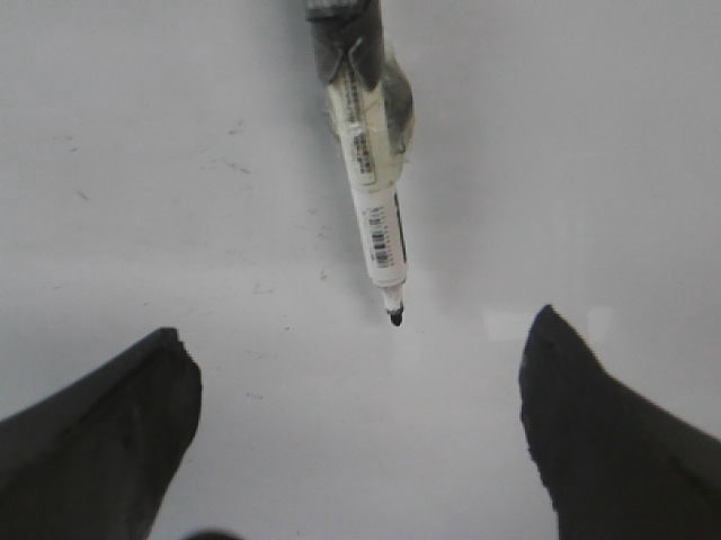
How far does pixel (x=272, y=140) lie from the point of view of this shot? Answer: 19.1 centimetres.
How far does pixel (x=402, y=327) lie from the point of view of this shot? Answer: 23.2 centimetres.
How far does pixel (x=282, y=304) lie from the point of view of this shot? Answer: 22.4 centimetres.
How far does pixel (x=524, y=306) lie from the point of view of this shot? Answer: 22.9 centimetres.
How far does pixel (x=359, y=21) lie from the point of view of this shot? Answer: 14.7 centimetres.
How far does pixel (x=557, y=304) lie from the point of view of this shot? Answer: 22.9 centimetres.
